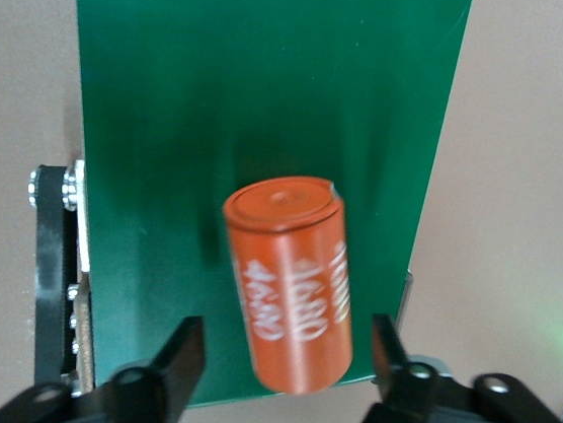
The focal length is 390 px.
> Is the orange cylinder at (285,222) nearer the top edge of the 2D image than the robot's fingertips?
Yes.
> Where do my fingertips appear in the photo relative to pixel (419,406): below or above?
Above.
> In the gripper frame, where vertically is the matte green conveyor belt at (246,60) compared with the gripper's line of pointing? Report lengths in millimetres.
110 mm up.
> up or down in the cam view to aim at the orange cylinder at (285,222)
Up.
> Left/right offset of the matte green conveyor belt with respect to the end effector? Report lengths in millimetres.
15 mm to the left.
